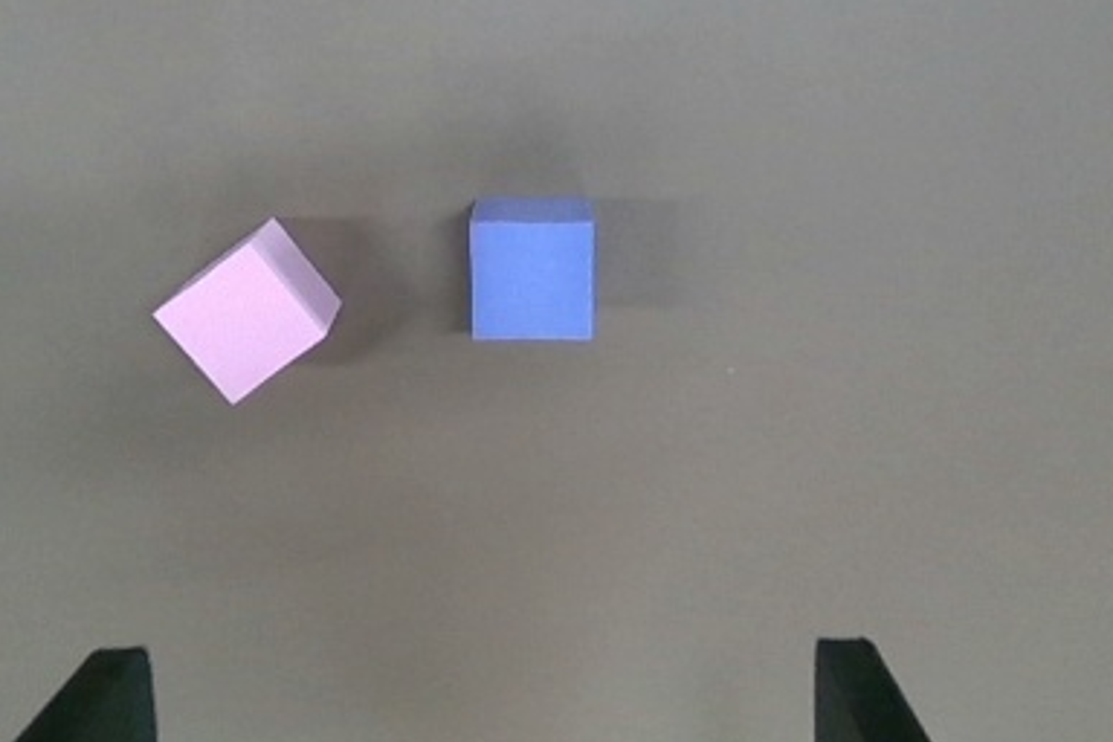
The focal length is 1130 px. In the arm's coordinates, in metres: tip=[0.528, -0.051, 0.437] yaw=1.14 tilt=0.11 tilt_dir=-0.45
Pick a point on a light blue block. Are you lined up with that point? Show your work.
Light blue block: pixel (531, 247)
Spot straight below the gripper: (532, 180)
Offset right in the picture ≈ 0.000 m
Offset up in the picture ≈ -0.023 m
Picture right, in the arm's axes = (cos(yaw), sin(yaw)) = (cos(1.14), sin(1.14)) = (0.418, 0.909)
Picture up, in the arm's axes = (-sin(yaw), cos(yaw)) = (-0.909, 0.418)
Move = offset right × picture right + offset up × picture up = 0.000 × (0.418, 0.909) + (-0.023) × (-0.909, 0.418) = (0.021, -0.010) m
Target = tip + move = (0.528, -0.051) + (0.021, -0.010) = (0.549, -0.061) m
Distance to move = √(0.021² + (-0.010)²) = 0.023 m
Lined up (within 0.02 m)? 0.023 ≥ 0.02, so no
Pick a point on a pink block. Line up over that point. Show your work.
Pink block: pixel (259, 305)
Spot straight below the gripper: (532, 180)
Offset right in the picture ≈ -0.132 m
Offset up in the picture ≈ -0.050 m
Picture right, in the arm's axes = (cos(yaw), sin(yaw)) = (cos(1.14), sin(1.14)) = (0.418, 0.909)
Picture up, in the arm's axes = (-sin(yaw), cos(yaw)) = (-0.909, 0.418)
Move = offset right × picture right + offset up × picture up = -0.132 × (0.418, 0.909) + (-0.050) × (-0.909, 0.418) = (-0.010, -0.141) m
Target = tip + move = (0.528, -0.051) + (-0.010, -0.141) = (0.518, -0.192) m
Distance to move = √((-0.010)² + (-0.141)²) = 0.141 m
Lined up already (within 0.02 m)? 0.141 ≥ 0.02, so no
